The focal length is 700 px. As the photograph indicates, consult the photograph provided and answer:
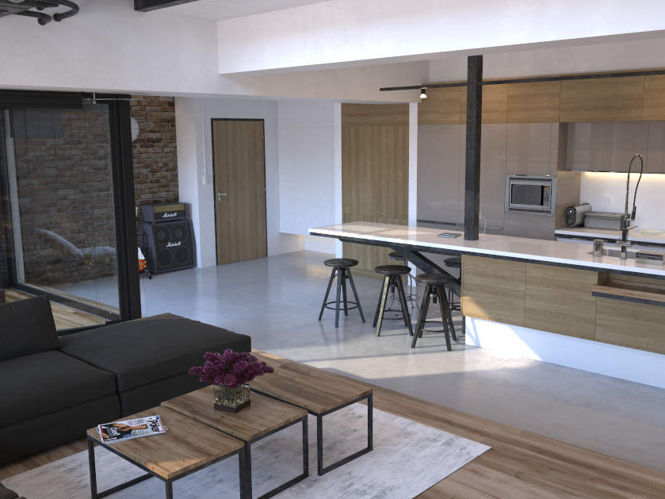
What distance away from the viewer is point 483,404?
4.97m

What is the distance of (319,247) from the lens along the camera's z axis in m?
11.4

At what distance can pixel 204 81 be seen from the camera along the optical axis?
19.9 feet

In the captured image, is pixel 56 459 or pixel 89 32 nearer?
pixel 56 459

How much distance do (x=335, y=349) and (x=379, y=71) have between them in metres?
3.25

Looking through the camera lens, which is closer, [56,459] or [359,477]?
[359,477]

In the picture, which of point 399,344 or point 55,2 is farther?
point 399,344

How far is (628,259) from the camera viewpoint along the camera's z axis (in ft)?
17.9

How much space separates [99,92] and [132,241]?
1.32m

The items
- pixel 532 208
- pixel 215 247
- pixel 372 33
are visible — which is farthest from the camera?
pixel 215 247

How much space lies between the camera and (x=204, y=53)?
6.04 meters

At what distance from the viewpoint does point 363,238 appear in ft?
22.8

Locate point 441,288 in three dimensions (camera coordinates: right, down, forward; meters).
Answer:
(0.96, 0.34, 6.23)

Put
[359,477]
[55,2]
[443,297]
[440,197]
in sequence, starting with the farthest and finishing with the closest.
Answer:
[440,197], [443,297], [55,2], [359,477]

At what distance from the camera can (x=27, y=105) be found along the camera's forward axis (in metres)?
5.45

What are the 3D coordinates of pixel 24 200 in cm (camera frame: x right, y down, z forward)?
(-254, -41, 584)

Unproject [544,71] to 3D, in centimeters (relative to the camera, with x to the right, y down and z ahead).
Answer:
(226, -189, 744)

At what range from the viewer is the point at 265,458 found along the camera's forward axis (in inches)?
147

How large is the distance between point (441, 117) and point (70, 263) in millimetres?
4449

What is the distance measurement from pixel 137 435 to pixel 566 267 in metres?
3.68

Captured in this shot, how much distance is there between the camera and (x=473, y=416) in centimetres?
450

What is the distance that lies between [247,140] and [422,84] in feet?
10.5

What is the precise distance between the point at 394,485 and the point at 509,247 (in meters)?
3.15
